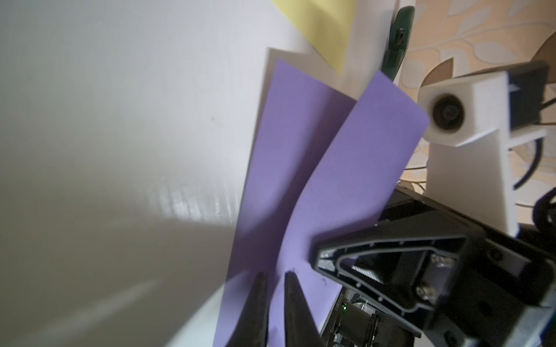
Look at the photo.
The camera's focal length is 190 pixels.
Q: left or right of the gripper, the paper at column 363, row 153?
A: Right.
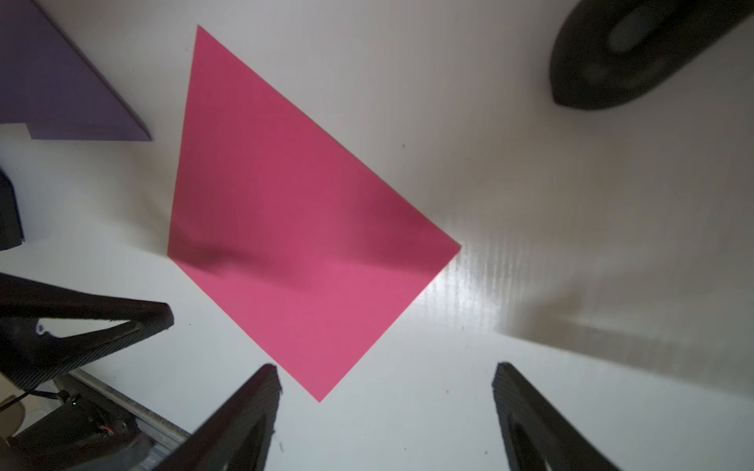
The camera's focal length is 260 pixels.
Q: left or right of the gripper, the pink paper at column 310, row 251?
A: Left.
